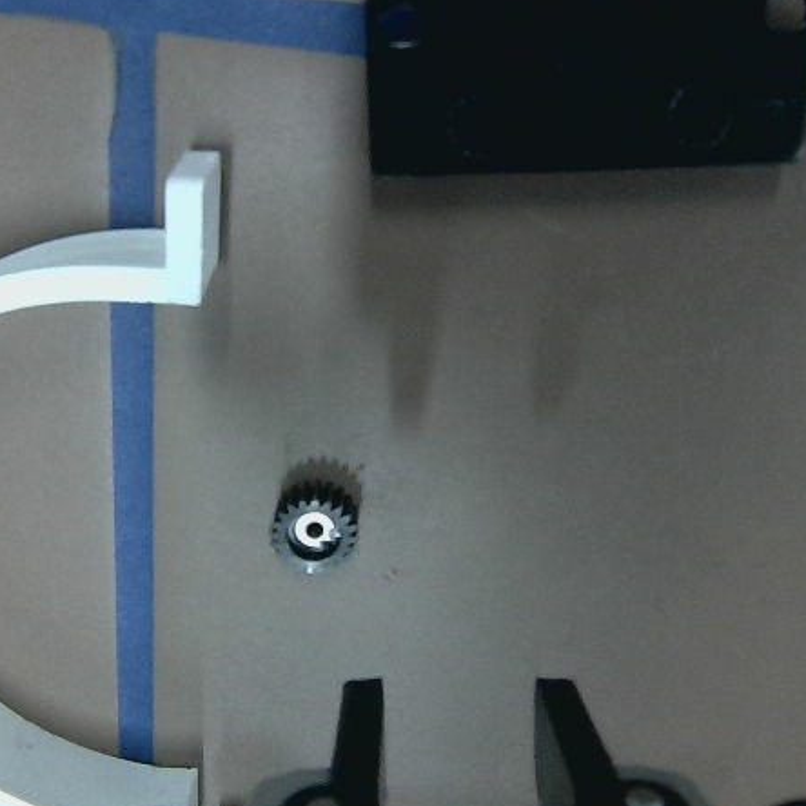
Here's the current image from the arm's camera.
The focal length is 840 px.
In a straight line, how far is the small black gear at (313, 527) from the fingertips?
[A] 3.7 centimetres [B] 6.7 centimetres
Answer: B
